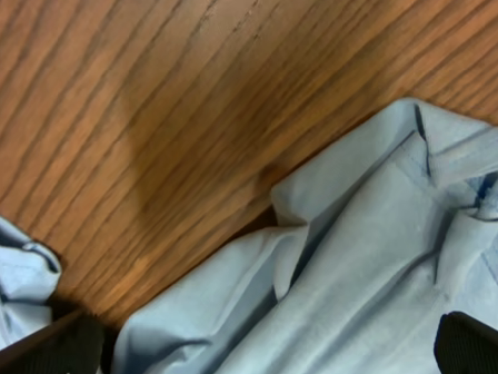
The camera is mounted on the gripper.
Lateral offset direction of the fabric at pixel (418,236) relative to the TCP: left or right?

right

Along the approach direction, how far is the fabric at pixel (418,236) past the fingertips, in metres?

0.083 metres

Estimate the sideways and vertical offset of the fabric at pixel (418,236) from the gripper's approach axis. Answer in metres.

right: 0.074 metres, then down: 0.021 metres

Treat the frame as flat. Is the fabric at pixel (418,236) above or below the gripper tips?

above

